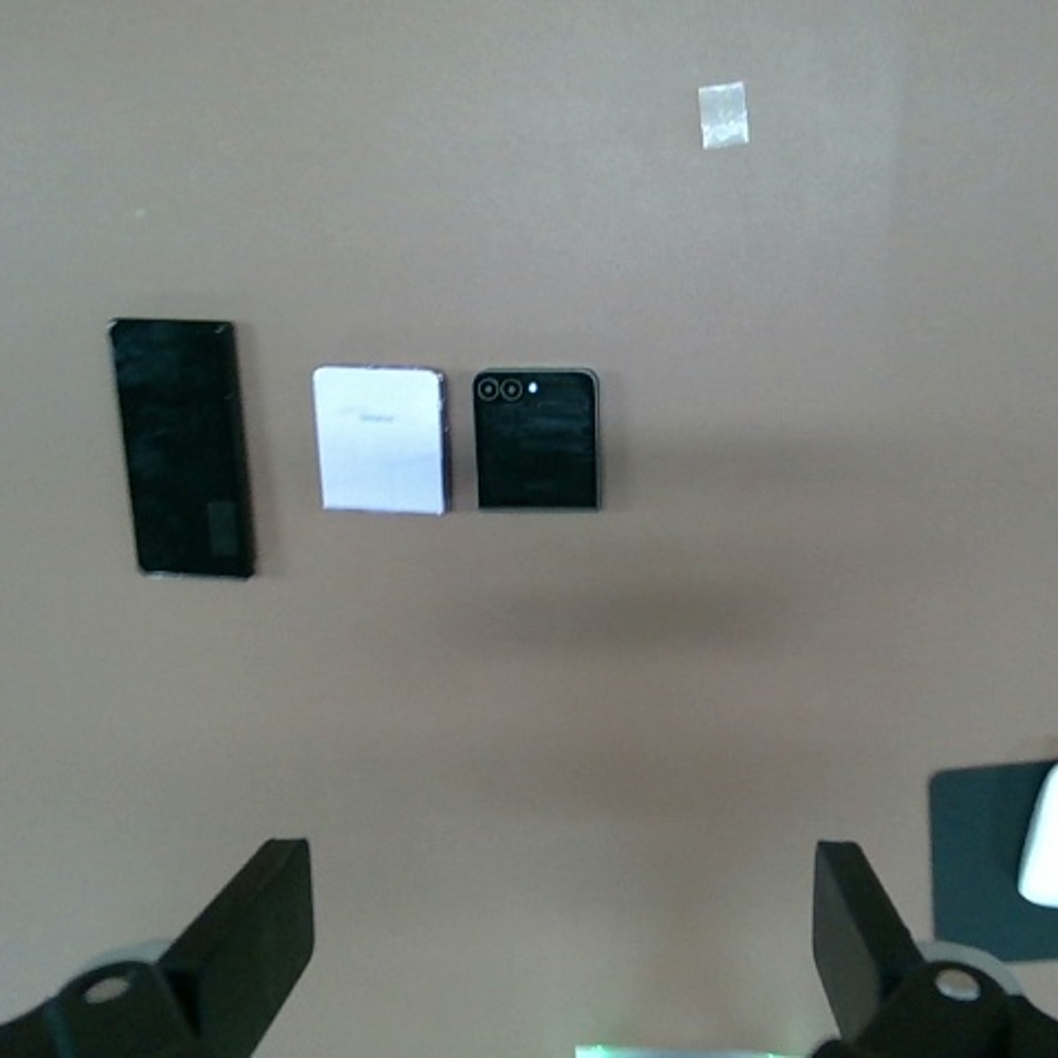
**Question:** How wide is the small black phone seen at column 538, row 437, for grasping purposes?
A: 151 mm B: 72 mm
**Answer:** B

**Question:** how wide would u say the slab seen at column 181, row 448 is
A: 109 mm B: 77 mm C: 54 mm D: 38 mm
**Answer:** B

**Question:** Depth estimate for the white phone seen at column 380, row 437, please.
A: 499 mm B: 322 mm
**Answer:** A

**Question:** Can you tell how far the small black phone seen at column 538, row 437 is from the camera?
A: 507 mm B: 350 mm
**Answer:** A

